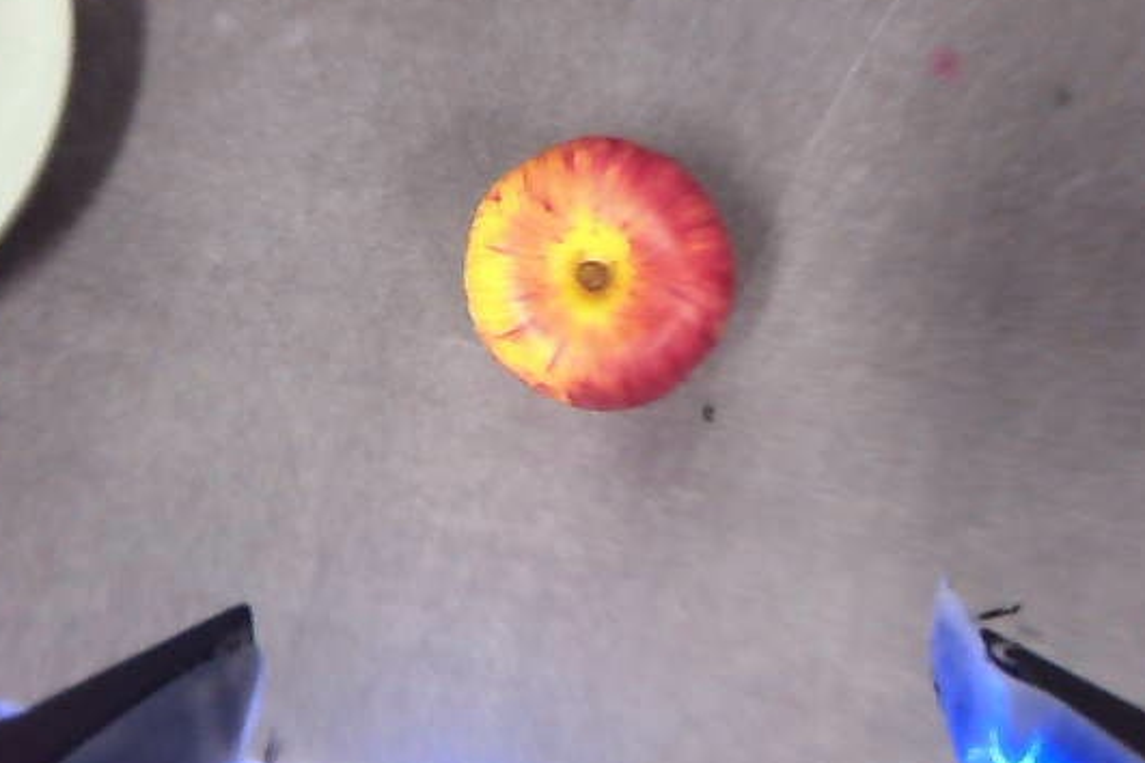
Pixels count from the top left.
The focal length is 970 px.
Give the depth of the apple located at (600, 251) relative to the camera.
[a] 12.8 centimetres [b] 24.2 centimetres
b
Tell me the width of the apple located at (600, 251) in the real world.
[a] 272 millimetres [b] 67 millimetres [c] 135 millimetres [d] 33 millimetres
b
